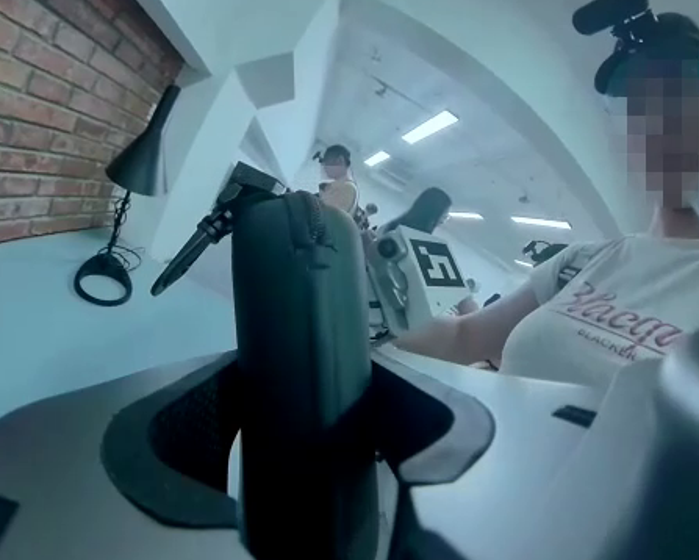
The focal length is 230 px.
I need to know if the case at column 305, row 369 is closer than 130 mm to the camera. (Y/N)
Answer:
Y.
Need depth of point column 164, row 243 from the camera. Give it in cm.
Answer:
Approximately 69.5 cm.
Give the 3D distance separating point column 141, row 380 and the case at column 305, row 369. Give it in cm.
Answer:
Approximately 6.1 cm.
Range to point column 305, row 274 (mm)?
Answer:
Approximately 85 mm.
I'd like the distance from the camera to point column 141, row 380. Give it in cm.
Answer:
Approximately 6.4 cm.
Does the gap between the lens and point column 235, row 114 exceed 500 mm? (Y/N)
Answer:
Y.
